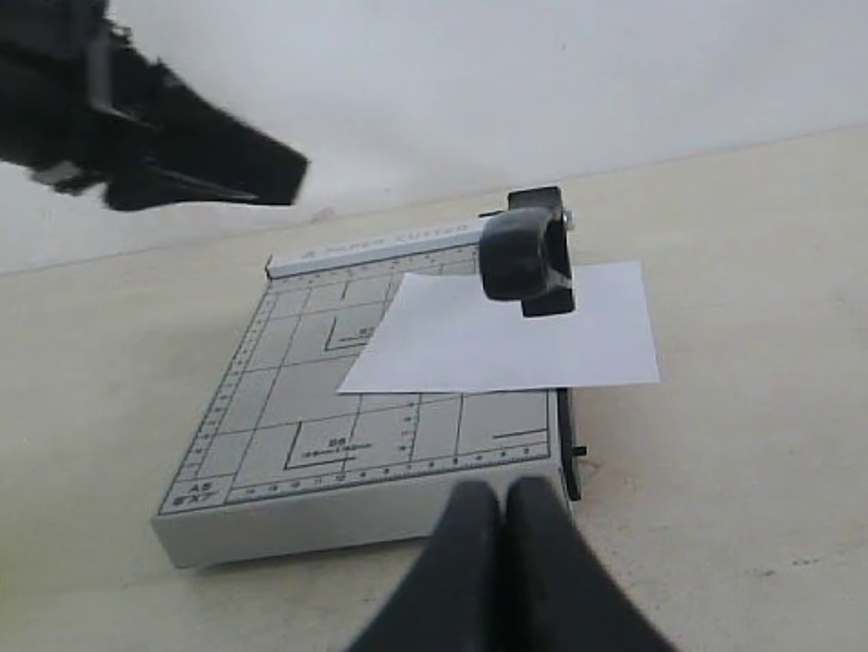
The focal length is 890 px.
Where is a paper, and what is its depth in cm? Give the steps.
Pixel: (445, 340)
Endpoints: (373, 337), (649, 322)
Apparent size = √((649 − 373)² + (337 − 322)²) = 276 px
Actual size ≈ 14.5 cm
Distance = focal length × actual size ÷ apparent size = 890 × 14.5 ÷ 276 = 46.8 cm
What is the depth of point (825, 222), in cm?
55.0
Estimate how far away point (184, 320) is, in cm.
62.2
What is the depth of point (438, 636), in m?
0.08
